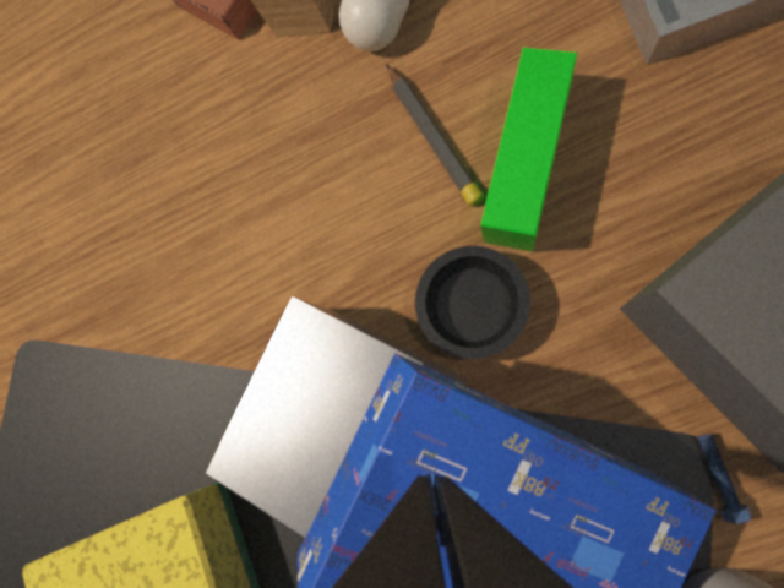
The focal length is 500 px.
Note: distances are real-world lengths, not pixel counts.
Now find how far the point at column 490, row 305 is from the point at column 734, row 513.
~12.7 cm
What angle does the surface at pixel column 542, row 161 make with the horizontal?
~0 deg
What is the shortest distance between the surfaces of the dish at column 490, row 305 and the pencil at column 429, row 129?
~2.5 cm
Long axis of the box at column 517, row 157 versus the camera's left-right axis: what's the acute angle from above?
~76 deg
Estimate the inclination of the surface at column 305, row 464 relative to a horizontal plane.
~0 deg
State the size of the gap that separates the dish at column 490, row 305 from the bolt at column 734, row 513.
~8.4 cm
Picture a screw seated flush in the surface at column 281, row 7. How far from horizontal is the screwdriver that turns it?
~0 deg
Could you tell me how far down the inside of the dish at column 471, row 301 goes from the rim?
~1.3 cm
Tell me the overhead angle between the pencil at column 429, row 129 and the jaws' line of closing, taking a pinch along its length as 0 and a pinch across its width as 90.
~58 deg
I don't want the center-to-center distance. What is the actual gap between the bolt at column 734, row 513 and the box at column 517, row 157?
~10.5 cm
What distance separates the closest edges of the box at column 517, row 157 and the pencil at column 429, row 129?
~0.5 cm
